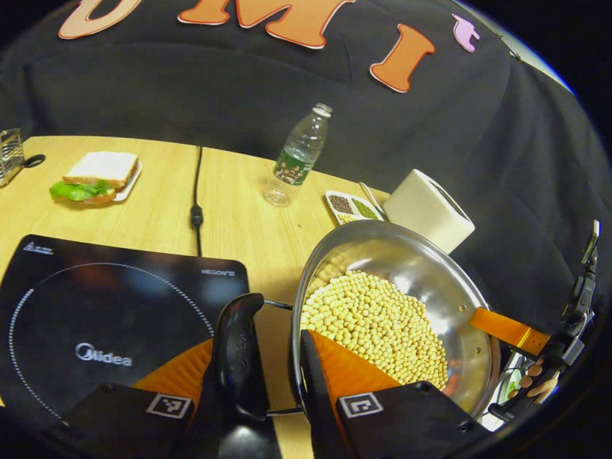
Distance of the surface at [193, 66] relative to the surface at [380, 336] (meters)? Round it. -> Somewhere around 0.64 meters.
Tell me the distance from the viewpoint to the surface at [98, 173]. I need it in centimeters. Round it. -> Estimated at 21 centimeters.
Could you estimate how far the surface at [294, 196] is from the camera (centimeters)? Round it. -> Maybe 42 centimeters.
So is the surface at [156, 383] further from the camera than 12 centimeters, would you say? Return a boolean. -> False
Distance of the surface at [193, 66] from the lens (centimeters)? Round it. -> The camera is 37 centimeters from the surface at [193, 66].
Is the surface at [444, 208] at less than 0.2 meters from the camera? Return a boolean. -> False
